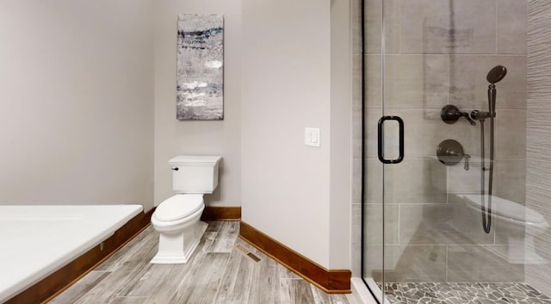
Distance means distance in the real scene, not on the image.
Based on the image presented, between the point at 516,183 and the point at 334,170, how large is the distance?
0.90 m

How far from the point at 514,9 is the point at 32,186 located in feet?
7.43

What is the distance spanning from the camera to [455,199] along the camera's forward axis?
156 centimetres

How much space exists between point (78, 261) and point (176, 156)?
1415 millimetres

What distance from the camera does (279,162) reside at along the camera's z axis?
2254 mm

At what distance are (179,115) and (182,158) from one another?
554 millimetres

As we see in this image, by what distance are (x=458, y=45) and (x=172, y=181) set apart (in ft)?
9.21

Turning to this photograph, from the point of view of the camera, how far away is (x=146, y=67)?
115 inches

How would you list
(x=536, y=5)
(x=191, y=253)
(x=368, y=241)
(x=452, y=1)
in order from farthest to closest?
(x=191, y=253) > (x=368, y=241) > (x=452, y=1) > (x=536, y=5)

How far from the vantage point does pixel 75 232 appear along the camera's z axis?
84 centimetres

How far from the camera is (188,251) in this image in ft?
7.68

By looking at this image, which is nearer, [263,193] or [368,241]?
[368,241]

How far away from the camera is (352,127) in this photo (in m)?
1.80

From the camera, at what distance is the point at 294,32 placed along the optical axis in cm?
209

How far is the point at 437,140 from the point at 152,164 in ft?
9.28

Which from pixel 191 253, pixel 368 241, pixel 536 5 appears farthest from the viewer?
pixel 191 253

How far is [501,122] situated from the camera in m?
1.36

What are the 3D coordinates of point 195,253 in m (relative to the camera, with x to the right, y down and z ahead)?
(-0.67, 0.86, 2.37)

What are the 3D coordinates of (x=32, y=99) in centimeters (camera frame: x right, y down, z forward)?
(-109, -24, 126)

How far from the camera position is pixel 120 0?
82.9 inches

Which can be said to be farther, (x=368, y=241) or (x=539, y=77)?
(x=368, y=241)

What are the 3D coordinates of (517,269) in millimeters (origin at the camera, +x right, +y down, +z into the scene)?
(1174, 567, 1363)

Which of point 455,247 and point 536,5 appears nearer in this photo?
point 536,5
